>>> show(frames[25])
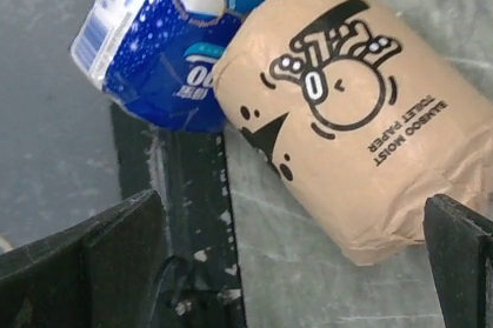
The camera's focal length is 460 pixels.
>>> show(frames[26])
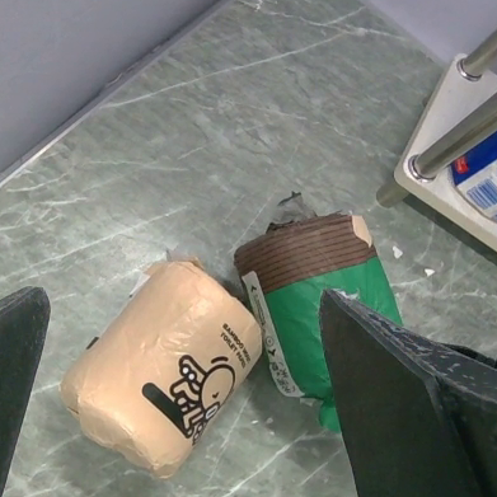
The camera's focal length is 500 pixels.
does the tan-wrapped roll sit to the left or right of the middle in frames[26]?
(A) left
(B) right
(A)

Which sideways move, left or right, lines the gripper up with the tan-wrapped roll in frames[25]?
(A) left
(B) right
(B)

